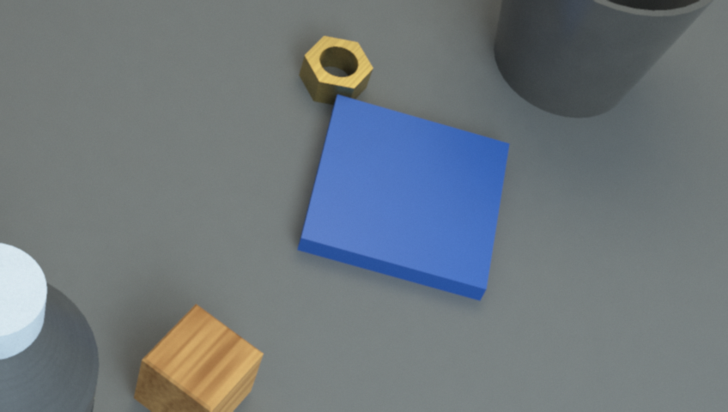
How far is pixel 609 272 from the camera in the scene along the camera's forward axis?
0.64m

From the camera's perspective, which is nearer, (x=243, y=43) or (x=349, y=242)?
(x=349, y=242)

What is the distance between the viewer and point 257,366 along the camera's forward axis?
1.834ft

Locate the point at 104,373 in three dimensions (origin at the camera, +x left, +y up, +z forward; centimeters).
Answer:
(9.4, -6.1, 56.8)

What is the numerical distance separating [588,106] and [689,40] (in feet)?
0.27

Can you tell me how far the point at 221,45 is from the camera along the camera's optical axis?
0.67 metres

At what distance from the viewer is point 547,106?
684mm

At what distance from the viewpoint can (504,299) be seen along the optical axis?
2.050 ft

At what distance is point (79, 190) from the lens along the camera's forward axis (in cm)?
61.0

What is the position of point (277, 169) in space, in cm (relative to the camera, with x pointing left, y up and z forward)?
(3.5, 1.5, 63.7)

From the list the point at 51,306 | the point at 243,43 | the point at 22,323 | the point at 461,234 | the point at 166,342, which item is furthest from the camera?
the point at 243,43

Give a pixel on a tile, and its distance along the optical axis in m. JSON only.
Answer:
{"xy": [406, 198], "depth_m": 0.632}

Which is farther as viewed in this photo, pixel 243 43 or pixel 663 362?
pixel 243 43

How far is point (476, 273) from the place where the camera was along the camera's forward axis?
618 millimetres

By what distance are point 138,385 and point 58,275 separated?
6.0 centimetres

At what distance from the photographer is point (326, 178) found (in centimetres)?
62.9

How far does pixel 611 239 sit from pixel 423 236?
3.38 inches

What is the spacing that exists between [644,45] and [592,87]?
0.04 meters
